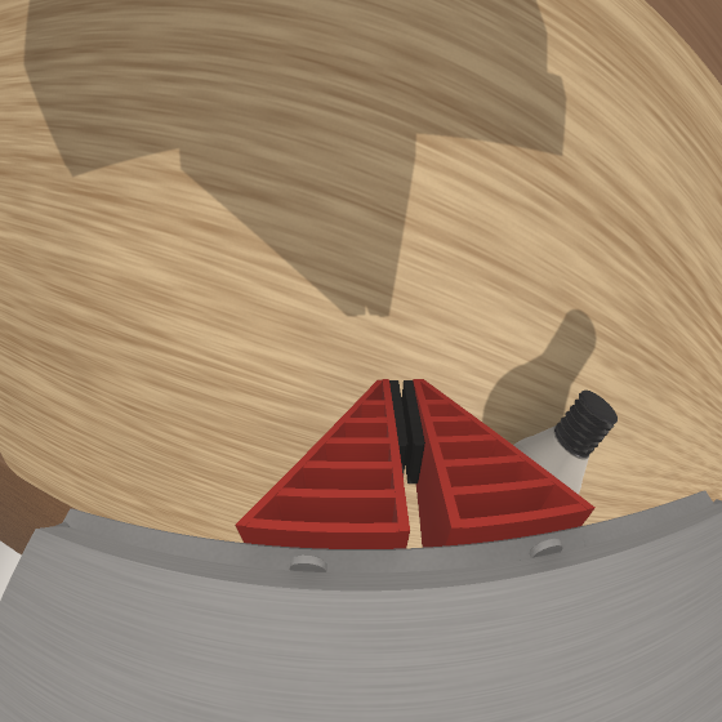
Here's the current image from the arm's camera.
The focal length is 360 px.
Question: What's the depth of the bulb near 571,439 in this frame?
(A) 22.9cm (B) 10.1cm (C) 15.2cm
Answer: B

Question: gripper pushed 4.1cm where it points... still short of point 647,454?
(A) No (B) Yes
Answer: A

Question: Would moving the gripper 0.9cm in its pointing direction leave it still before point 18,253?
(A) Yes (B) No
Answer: A

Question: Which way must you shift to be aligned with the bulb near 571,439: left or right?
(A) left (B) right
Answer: B

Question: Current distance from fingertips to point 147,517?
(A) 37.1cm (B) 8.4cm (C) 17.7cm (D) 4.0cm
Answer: C

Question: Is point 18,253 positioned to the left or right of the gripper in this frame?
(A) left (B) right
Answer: A

